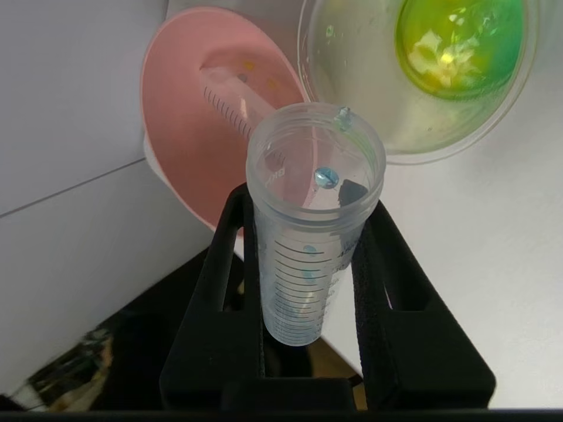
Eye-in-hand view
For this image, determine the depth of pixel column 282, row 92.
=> ~10.5 inches
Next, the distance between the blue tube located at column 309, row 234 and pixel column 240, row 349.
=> ~1.5 inches
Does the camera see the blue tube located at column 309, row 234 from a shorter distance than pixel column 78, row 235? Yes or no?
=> Yes
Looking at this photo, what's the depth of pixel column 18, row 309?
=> ~17.2 inches
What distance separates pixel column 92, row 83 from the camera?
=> ~12.2 inches
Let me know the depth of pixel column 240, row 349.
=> ~2.8 inches
